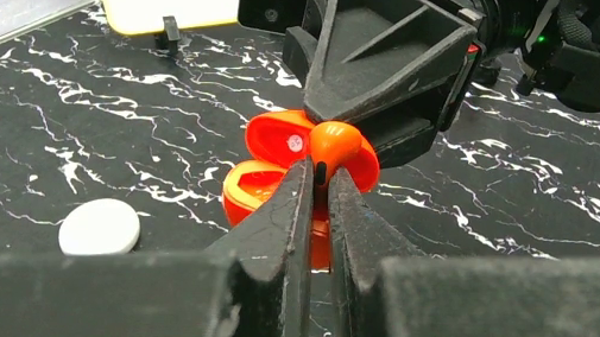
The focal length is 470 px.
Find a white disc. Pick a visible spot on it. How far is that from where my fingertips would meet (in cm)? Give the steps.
Where the fingertips would meet: at (320, 178), depth ≈ 14.9 cm
White disc: at (103, 226), depth ≈ 31.0 cm
Forward = object depth − fingertip depth = 31.0 − 14.9 = 16.1 cm
Right of the fingertips ≈ -14.7 cm
Down from the fingertips ≈ 5.2 cm
Distance = √(forward² + right² + down²) = √(16.1² + (-14.7)² + 5.2²) = 22.4 cm
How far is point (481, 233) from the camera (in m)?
0.365
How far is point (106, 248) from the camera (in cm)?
30.0
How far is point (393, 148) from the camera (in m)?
0.198
